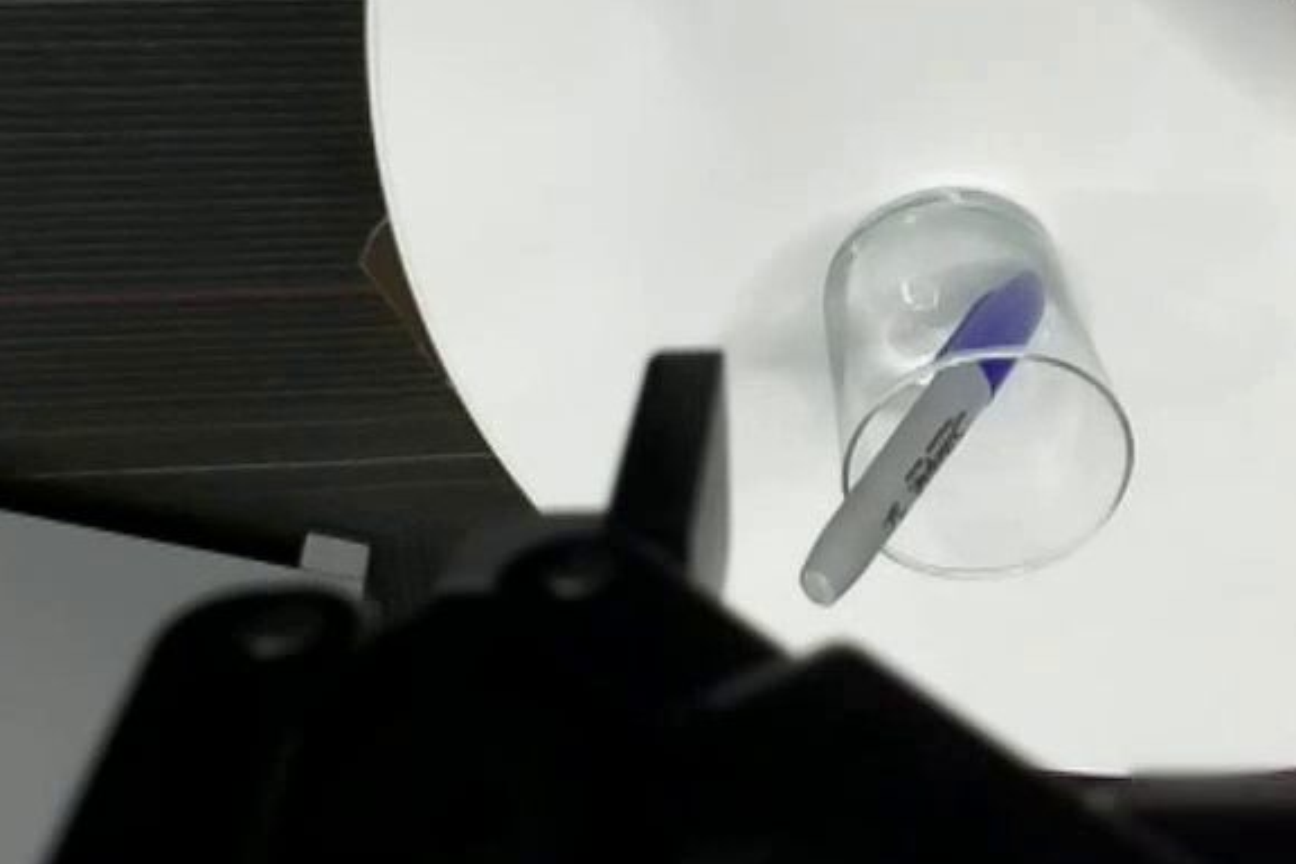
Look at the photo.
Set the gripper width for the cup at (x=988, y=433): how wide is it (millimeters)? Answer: ~87 mm
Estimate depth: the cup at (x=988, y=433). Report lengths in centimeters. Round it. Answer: ~49 cm
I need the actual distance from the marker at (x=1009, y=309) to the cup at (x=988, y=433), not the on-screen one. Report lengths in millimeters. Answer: ~40 mm
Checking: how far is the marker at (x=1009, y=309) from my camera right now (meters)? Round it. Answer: ~0.48 m
